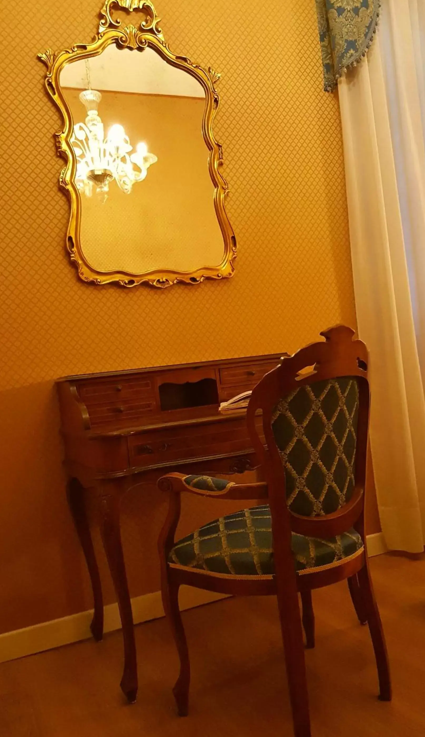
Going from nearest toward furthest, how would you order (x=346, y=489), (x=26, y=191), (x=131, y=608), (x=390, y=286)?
(x=346, y=489), (x=131, y=608), (x=26, y=191), (x=390, y=286)

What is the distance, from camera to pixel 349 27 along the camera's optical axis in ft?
9.74

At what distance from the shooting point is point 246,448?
2.15 metres

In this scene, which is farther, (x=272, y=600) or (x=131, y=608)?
(x=272, y=600)

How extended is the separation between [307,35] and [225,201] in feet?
3.24

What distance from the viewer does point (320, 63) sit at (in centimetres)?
310

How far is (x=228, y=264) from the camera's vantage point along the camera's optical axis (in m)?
2.79

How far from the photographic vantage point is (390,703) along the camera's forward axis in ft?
5.70

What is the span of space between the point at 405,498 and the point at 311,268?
1.19 metres

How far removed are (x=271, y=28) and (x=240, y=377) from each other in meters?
1.69

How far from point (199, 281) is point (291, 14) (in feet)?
4.67

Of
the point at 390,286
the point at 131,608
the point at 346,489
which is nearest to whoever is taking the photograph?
the point at 346,489

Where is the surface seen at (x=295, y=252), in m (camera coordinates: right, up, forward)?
(0.40, 0.55, 3.00)

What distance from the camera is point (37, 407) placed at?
7.95ft

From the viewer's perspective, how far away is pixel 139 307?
2627 mm

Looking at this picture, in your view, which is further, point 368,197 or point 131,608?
point 368,197

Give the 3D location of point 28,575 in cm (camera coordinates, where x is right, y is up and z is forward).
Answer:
(-70, -79, 238)

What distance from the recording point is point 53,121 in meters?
2.50

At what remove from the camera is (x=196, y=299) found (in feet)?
9.02

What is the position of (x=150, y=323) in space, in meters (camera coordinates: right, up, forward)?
(-0.26, 0.19, 2.65)

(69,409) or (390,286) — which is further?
(390,286)

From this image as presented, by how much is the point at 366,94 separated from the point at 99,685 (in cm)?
277

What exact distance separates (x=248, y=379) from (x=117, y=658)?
1.17 m
